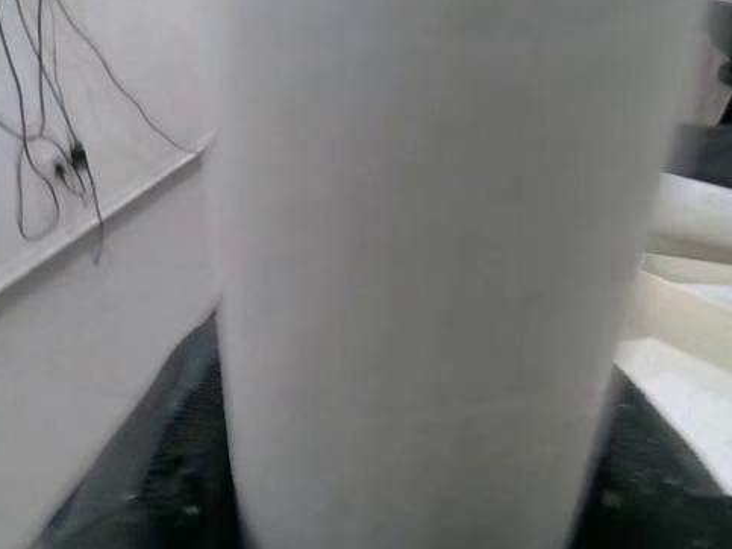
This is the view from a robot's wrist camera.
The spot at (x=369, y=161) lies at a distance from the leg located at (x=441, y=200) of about 0.8 cm.
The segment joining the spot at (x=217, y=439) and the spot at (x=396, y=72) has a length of 4.0 cm.
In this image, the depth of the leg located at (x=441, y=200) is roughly 6.2 cm.
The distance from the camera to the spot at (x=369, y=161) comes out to 6.1 cm.
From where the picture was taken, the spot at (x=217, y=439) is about 6.2 cm away.
